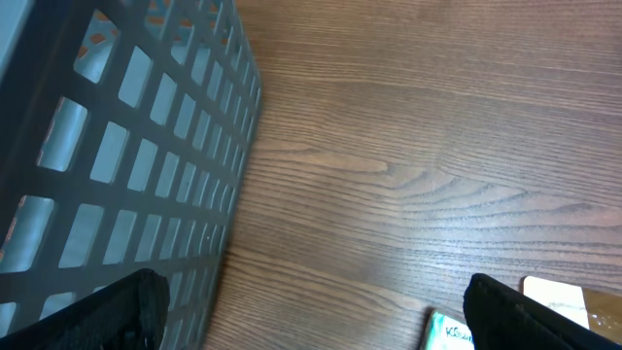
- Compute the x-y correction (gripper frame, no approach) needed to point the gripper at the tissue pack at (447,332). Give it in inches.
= 4.5 to the right, 6.3 down
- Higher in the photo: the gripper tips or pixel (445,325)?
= the gripper tips
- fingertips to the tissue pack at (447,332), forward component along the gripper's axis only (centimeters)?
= 10.7
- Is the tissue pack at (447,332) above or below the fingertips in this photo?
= below
